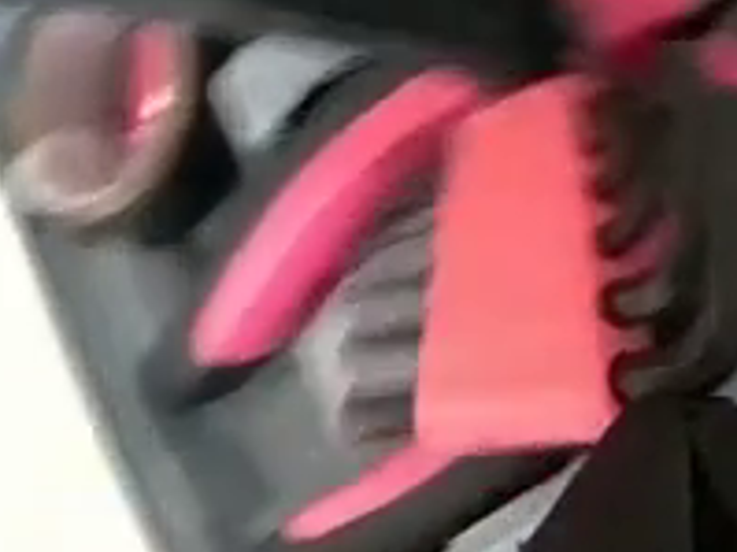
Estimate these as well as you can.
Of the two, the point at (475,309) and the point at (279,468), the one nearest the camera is the point at (475,309).
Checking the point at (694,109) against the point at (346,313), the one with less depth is the point at (694,109).
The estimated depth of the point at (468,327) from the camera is 13.5 centimetres.
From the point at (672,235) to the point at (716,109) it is 1.5 centimetres.
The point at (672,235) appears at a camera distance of 12.2 centimetres.
